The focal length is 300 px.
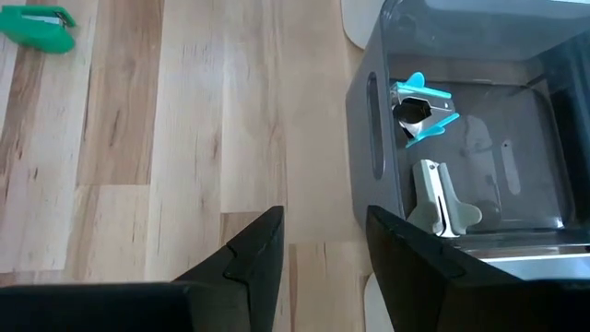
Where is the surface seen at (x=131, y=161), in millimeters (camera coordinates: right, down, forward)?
(-109, -3, 191)

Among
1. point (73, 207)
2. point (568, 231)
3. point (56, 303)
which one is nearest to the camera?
point (56, 303)

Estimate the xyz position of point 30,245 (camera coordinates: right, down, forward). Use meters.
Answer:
(-0.159, 0.046, 0.173)

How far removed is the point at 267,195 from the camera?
200 mm

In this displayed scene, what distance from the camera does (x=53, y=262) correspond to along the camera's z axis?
174 millimetres

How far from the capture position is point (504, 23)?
0.630ft

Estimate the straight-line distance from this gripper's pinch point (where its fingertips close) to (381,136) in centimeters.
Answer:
6.3

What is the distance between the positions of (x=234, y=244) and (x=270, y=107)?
0.151 metres

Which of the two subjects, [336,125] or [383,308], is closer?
[383,308]

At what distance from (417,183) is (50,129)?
242 millimetres

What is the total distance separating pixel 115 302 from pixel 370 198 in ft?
0.488

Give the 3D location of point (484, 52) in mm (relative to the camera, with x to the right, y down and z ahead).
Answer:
(144, -90, 231)

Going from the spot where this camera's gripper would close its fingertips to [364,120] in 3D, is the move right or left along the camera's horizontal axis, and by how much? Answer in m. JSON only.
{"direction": "right", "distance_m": 0.027}

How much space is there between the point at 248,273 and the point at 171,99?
0.175m

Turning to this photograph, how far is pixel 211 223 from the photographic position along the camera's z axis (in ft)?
0.627

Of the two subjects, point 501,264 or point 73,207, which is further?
point 73,207

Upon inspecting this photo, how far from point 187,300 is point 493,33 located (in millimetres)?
248

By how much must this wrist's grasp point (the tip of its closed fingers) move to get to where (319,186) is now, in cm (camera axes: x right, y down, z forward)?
(0.3, -0.5, 9.7)

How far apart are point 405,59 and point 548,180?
0.487ft

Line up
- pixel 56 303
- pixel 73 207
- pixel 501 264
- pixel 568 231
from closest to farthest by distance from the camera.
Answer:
pixel 56 303 → pixel 501 264 → pixel 73 207 → pixel 568 231

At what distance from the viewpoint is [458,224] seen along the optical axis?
18.2cm

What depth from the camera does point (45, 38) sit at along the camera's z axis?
18.5cm

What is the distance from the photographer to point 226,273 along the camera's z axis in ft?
0.199

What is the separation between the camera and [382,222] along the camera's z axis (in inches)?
3.50

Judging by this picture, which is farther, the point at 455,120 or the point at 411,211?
the point at 455,120

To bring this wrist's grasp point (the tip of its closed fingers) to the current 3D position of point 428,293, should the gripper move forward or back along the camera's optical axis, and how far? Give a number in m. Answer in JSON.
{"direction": "back", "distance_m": 0.045}

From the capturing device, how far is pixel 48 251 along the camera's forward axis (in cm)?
17.4
